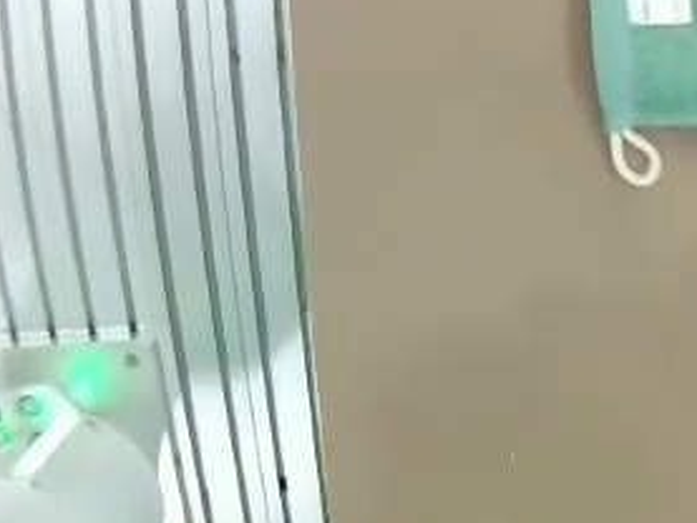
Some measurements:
In this image, the depth of the surface at 418,443 is roughly 484 mm.
The surface at 252,481 has a depth from the camera of 653 mm.
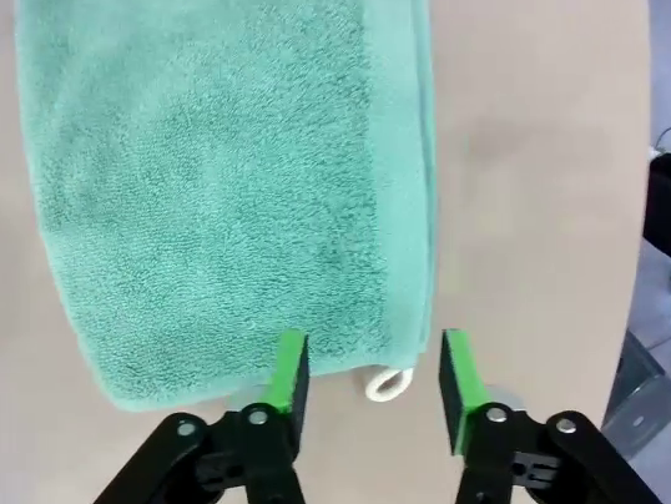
In this image, the depth of the surface at 10,156 is roughly 174 mm.
The surface at 661,421 has a depth from the camera of 939 mm.
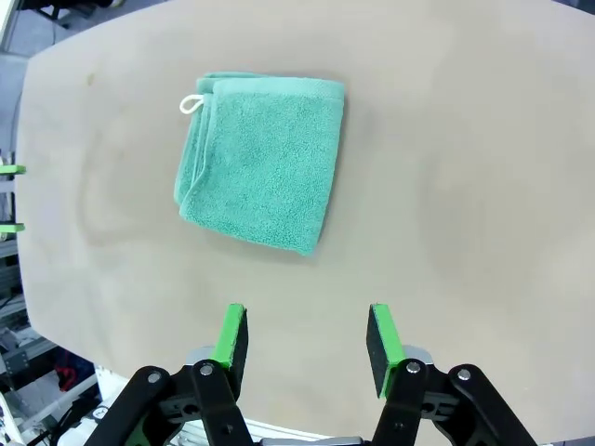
In this image, the depth of the surface at 90,397 is roughly 1604 mm.
The surface at 300,256 has a depth from the camera of 382 mm.
